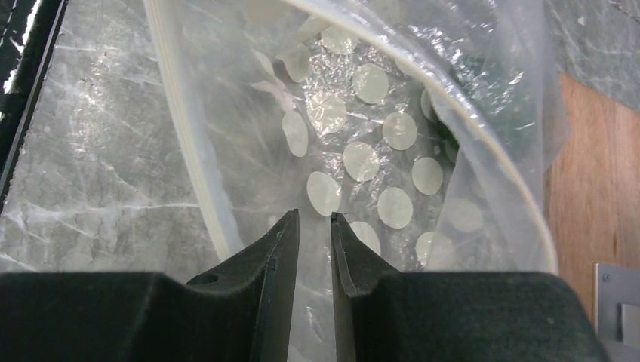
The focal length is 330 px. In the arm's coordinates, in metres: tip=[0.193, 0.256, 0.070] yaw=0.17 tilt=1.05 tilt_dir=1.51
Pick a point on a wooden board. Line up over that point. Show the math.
Wooden board: pixel (594, 173)
Spot straight below the gripper: (279, 221)
Offset right in the picture ≈ 0.304 m
Offset up in the picture ≈ 0.046 m
Picture right, in the arm's axes = (cos(yaw), sin(yaw)) = (cos(0.17), sin(0.17)) = (0.986, 0.169)
Picture up, in the arm's axes = (-sin(yaw), cos(yaw)) = (-0.169, 0.986)
Move = offset right * picture right + offset up * picture up = 0.304 * (0.986, 0.169) + 0.046 * (-0.169, 0.986) = (0.292, 0.097) m
Goal = tip + move = (0.193, 0.256) + (0.292, 0.097) = (0.485, 0.353) m
Length of the move = sqrt(0.292^2 + 0.097^2) = 0.308 m
Lined up to begin with (within 0.02 m)? 0.308 >= 0.02, so no
